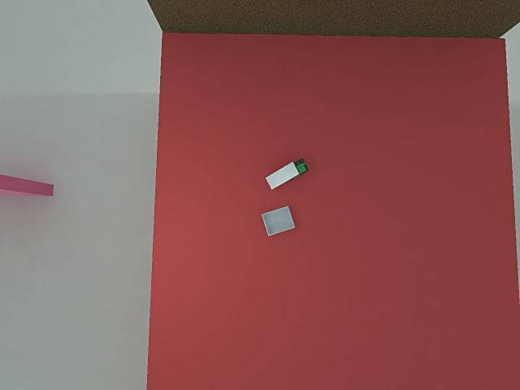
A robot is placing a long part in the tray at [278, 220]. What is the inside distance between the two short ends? 3.2 inches
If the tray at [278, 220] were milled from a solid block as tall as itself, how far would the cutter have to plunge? 0.7 inches
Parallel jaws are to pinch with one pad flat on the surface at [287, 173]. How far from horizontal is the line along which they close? 63°
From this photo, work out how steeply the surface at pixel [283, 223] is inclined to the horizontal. 0°
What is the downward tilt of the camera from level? 85°
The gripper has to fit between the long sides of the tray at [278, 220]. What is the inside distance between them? 2.6 inches
